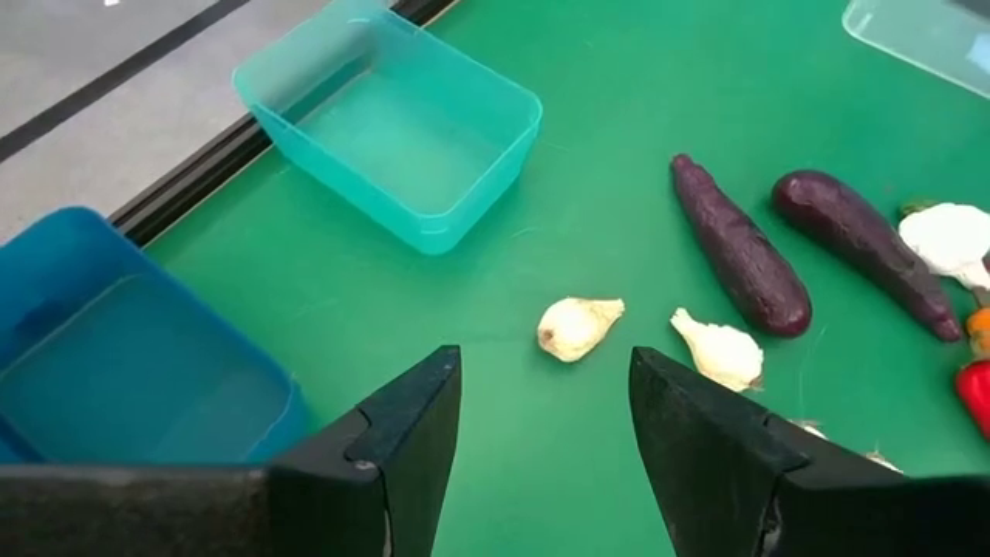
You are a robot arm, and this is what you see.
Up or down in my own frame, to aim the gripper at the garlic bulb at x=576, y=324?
down
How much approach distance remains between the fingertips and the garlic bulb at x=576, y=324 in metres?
about 0.186m
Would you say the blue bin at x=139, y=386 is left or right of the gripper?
left
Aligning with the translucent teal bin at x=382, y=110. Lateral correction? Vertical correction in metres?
left: 0.106m, up: 0.049m
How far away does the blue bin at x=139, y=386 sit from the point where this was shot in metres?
about 0.297m
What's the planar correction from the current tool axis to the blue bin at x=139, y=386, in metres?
left: 0.226m, down: 0.104m
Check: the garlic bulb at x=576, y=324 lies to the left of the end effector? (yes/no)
no
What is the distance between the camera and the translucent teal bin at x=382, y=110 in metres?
about 0.404m
